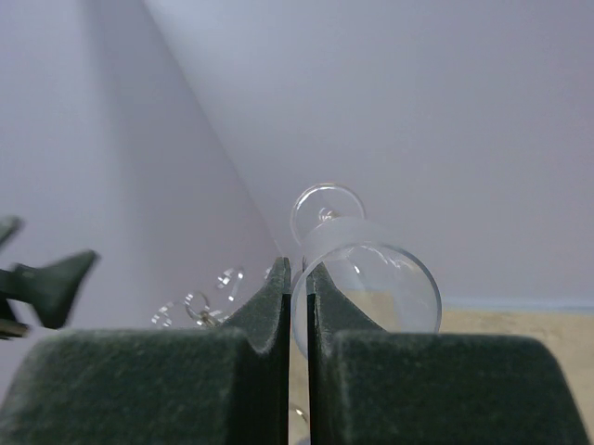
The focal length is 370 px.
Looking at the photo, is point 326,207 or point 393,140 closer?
point 326,207

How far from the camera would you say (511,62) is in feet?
1.646

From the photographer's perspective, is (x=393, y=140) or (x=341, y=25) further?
(x=393, y=140)

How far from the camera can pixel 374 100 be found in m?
0.646

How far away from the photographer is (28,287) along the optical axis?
0.344 m

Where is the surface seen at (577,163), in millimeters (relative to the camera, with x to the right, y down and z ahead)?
(398, -93, 522)

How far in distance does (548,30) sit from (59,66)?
2.721ft

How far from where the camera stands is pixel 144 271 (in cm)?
77.1

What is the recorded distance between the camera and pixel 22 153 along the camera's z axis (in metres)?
0.650

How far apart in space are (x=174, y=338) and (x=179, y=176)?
872mm

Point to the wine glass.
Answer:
(370, 279)

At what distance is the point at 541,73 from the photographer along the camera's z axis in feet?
1.606

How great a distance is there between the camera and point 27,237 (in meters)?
0.638

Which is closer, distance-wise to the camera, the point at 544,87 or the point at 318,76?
the point at 544,87

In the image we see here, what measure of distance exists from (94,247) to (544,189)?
0.809 meters

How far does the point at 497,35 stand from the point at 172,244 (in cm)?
71.7

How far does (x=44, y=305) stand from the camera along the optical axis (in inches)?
12.73

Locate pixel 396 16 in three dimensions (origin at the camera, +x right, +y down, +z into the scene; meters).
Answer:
(0.143, -0.323, 0.551)
